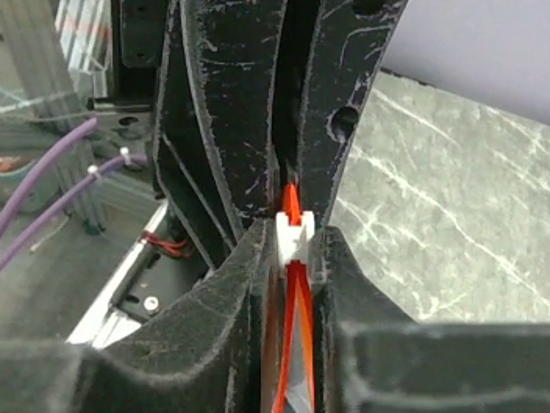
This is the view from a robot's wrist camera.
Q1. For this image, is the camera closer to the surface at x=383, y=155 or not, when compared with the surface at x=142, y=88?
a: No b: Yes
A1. a

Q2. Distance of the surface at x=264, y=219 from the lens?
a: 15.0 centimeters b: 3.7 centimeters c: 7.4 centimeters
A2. a

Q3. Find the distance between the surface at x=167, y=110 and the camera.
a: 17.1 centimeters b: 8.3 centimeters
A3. a

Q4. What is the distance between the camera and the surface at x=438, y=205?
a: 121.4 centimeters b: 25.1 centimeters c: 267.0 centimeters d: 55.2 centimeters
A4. d

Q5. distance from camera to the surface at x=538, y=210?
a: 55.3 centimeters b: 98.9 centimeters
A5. a

